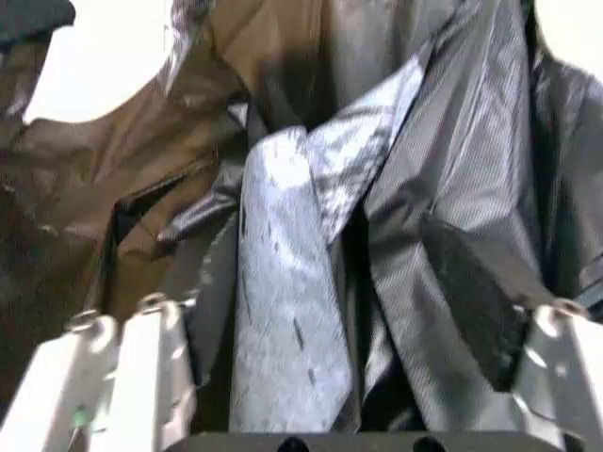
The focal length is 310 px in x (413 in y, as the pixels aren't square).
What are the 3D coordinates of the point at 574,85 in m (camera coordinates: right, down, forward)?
(0.140, -0.054, 0.153)

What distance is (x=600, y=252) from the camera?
0.128m

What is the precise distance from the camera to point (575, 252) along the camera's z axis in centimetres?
13.6

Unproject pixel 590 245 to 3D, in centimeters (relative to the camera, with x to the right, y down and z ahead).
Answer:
(12.7, 0.5, 13.1)

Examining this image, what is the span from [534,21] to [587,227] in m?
0.114

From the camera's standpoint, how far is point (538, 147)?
6.22 inches

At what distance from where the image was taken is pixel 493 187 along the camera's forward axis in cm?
14.9

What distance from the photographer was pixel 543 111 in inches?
6.31

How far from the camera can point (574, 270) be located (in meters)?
0.134

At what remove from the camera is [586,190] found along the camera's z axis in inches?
5.40

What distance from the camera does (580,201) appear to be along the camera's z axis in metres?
0.137

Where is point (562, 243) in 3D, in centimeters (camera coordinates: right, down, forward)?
(12.3, 0.5, 14.1)

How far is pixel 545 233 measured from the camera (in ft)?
0.485
